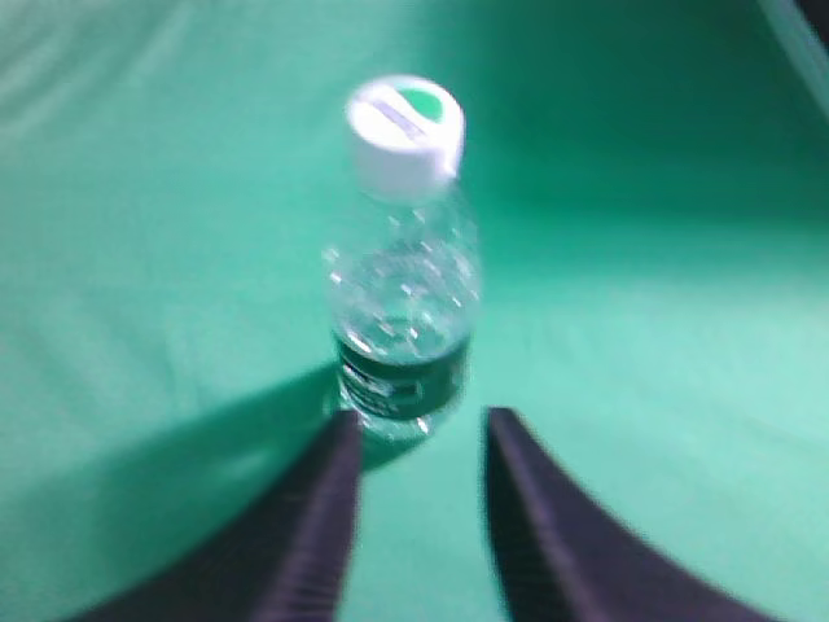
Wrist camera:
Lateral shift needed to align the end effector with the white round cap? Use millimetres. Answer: Left: 6 millimeters
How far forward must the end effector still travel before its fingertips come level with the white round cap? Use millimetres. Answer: Around 82 millimeters
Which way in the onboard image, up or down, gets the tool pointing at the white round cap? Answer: Up
